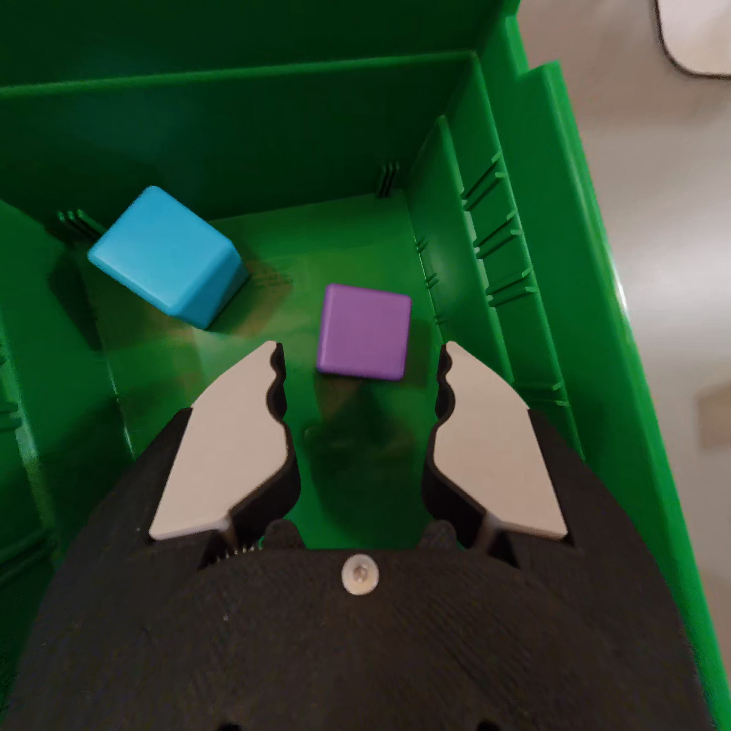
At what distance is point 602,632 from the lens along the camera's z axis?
4.7 centimetres

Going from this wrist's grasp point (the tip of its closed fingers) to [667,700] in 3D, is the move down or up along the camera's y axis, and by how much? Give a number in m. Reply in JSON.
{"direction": "down", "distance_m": 0.054}

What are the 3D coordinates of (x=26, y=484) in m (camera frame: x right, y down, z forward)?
(-0.120, 0.042, 0.108)

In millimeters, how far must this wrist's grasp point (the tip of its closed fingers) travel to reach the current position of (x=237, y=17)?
113

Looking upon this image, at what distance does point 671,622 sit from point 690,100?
0.369m

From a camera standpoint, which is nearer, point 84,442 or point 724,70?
point 84,442

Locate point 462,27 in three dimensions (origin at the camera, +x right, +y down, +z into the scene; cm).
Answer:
(3.4, -12.0, 10.9)

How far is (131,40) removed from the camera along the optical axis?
0.292 feet

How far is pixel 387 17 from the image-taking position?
0.328 ft

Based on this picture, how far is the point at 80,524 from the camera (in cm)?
12.2

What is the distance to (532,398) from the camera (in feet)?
0.446

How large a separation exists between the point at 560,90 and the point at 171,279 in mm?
154

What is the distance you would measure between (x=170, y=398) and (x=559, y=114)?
0.666 feet

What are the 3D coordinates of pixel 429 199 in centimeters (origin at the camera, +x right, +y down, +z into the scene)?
(3.5, -9.0, 16.7)

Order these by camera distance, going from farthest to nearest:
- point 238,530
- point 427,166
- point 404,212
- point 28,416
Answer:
point 404,212
point 427,166
point 28,416
point 238,530

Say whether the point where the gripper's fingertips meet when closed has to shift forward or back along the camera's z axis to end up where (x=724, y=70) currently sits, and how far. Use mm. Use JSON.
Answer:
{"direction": "forward", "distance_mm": 94}

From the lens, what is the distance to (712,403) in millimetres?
229

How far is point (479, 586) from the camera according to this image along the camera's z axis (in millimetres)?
49

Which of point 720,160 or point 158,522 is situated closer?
point 158,522

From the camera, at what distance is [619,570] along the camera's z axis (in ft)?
0.178

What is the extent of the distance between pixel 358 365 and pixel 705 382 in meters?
0.270

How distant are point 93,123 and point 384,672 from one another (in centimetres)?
17.2

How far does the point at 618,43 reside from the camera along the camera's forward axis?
22.7 centimetres

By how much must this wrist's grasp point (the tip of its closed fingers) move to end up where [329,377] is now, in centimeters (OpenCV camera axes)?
(-1.9, 1.7, 3.5)

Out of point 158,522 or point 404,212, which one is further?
point 404,212

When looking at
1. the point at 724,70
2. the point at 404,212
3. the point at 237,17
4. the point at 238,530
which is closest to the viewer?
the point at 238,530

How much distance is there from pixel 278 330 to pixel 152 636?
14.6 cm
